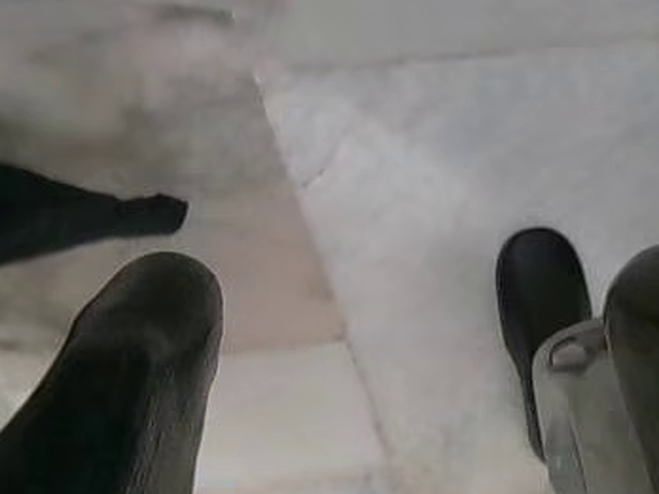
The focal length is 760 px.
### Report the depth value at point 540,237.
58.6 centimetres.

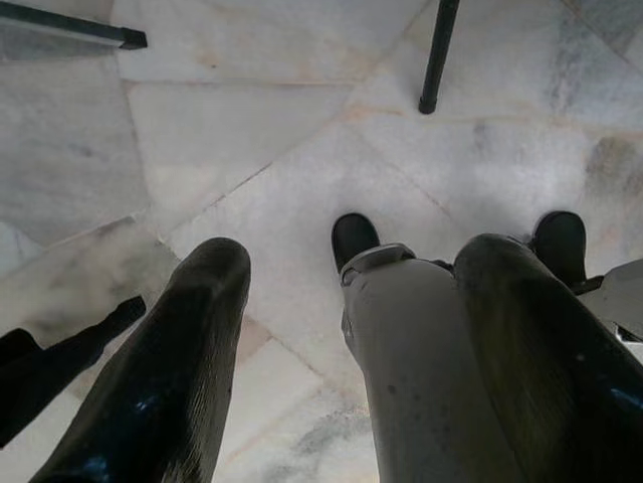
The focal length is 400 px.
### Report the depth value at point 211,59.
56.4 centimetres.

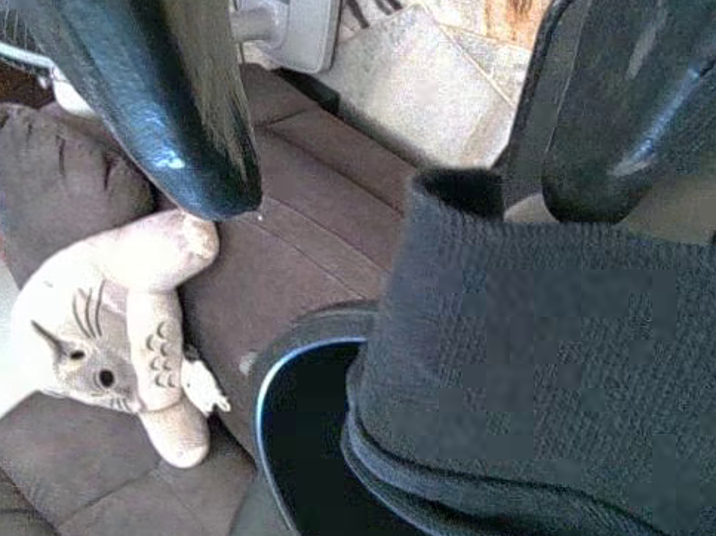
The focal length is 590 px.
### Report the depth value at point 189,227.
72.5 centimetres.

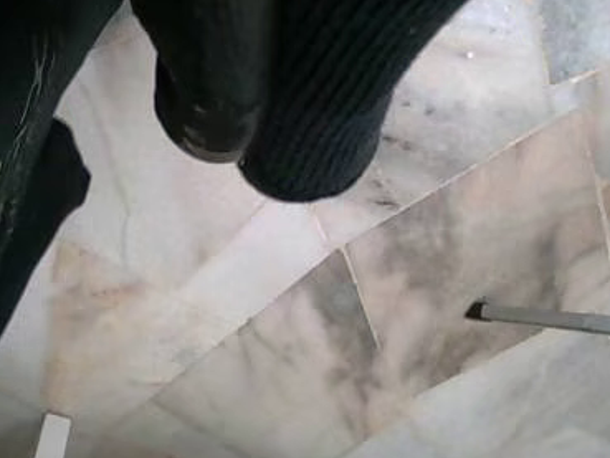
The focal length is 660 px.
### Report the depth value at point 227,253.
82.6 centimetres.

